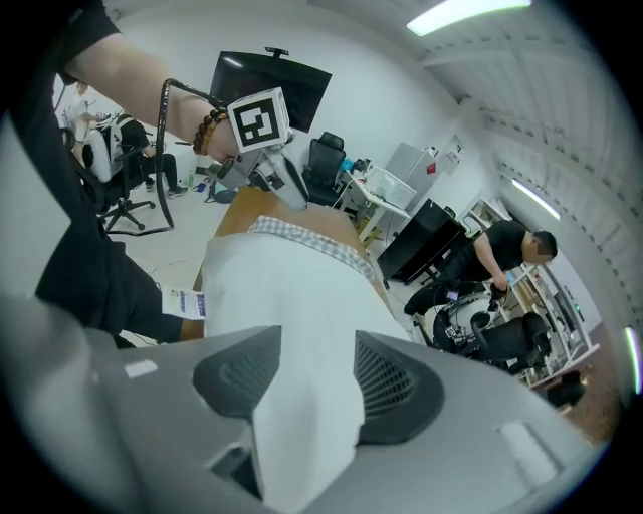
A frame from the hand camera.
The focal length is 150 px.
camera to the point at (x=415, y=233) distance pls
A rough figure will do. 148cm
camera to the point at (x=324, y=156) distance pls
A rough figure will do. 173cm
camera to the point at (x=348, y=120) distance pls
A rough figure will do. 156cm
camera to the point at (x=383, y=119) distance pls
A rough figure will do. 154cm
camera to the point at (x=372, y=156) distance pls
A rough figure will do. 188cm
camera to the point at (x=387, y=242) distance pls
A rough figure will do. 244cm
